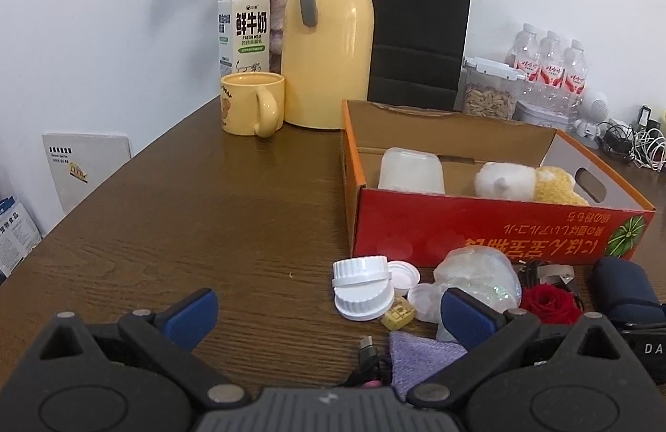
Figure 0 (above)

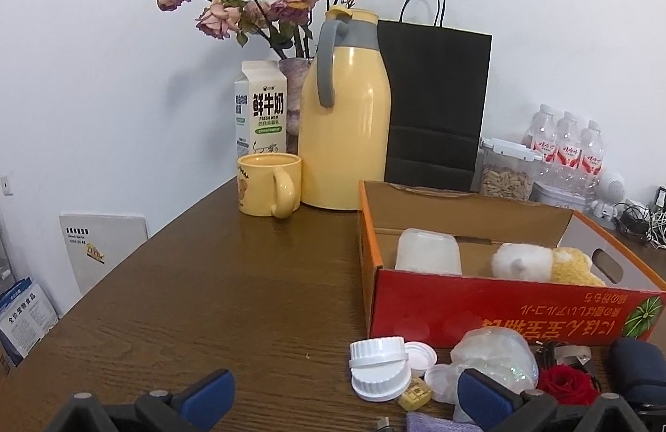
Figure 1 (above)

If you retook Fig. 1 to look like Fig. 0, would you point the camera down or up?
down
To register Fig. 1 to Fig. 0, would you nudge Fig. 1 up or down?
up
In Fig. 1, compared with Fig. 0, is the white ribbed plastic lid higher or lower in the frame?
lower
